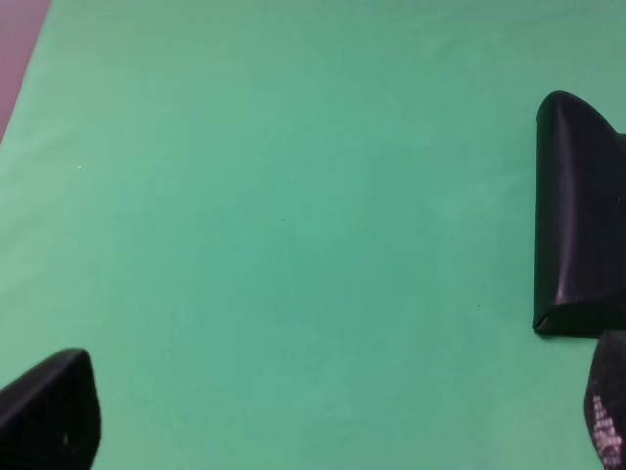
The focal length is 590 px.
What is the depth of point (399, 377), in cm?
34.1
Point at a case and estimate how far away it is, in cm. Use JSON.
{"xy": [573, 216], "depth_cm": 35.1}
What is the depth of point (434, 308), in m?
0.364
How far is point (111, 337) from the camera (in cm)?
36.0
